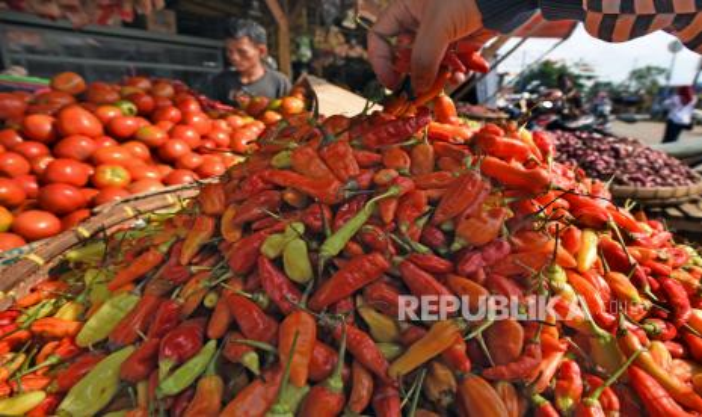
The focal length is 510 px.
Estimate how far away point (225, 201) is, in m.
0.340
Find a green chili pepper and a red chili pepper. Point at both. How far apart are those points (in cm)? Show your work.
Green chili pepper: pixel (352, 227), depth ≈ 29.8 cm
Red chili pepper: pixel (349, 280), depth ≈ 28.7 cm
Offset across the image ≈ 3.0 cm
Depth offset = 29.8 - 28.7 = 1.1 cm
Total distance = sqrt(offset across the image^2 + depth offset^2) = sqrt(3.0^2 + 1.1^2) = 3.2 cm
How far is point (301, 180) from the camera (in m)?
0.319
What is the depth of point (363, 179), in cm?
31.6
